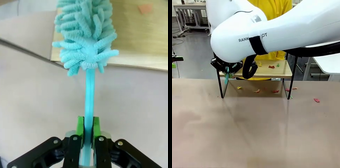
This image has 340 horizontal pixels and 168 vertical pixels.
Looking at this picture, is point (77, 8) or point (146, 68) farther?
point (146, 68)

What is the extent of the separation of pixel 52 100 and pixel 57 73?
0.09 m

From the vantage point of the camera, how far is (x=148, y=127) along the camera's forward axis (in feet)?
1.05

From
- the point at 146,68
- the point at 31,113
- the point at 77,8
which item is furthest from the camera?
the point at 31,113

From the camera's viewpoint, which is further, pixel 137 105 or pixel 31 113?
pixel 31 113

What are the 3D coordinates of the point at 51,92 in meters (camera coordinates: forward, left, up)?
(0.389, 0.102, -0.027)

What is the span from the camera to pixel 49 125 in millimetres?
395

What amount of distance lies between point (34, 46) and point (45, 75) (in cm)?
11.2

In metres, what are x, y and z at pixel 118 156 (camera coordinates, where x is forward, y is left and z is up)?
(0.092, -0.029, -0.060)

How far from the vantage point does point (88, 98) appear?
0.423 ft

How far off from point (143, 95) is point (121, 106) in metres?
0.07

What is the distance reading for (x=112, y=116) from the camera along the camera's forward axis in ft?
1.14

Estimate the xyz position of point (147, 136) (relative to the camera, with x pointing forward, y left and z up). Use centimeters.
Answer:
(32.2, -18.9, -15.0)

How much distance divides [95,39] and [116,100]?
0.823ft

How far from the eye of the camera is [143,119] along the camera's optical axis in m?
0.33

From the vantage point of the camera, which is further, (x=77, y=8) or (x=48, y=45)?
(x=48, y=45)

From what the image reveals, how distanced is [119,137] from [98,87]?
0.16m

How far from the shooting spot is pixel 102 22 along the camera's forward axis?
0.12 metres

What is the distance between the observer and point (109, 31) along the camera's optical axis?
123 mm

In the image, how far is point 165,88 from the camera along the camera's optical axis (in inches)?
12.14

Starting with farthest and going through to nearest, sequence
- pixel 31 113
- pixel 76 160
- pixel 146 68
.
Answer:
pixel 31 113 > pixel 146 68 > pixel 76 160

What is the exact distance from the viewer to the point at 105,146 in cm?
9.2

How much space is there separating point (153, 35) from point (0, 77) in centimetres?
52.7
